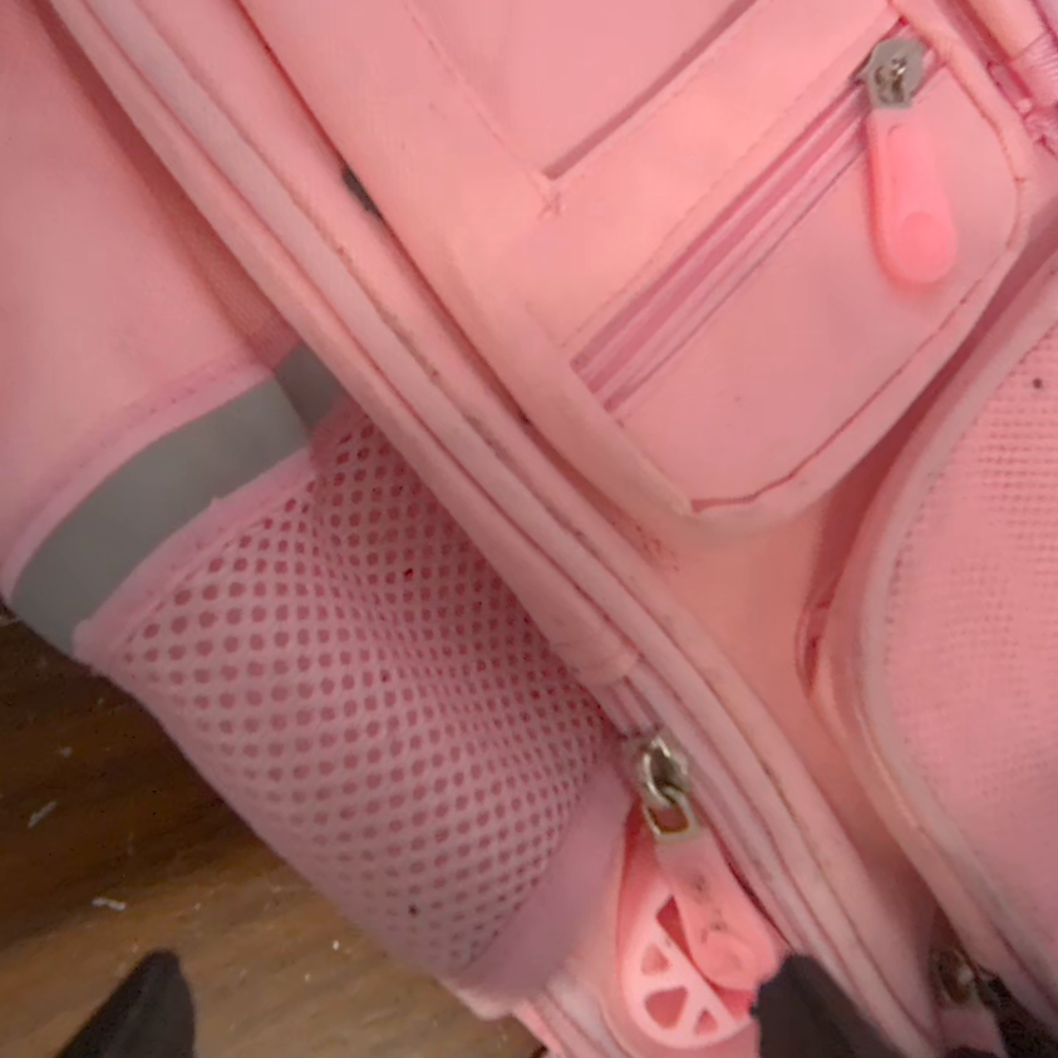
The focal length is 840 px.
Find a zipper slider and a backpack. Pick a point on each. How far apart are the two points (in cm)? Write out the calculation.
Zipper slider: at (915, 235), depth: about 13.0 cm
Backpack: at (698, 246), depth: about 11.7 cm
Difference in the image plane: about 3.8 cm
Depth difference = 13.0 - 11.7 = 1.3 cm
Straight-line distance = sqrt(difference in the image plane^2 + depth difference^2) = sqrt(3.8^2 + 1.3^2) = 4.0 cm
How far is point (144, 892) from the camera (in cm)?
14.2
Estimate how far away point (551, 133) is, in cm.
11.1
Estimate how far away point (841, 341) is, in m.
0.12
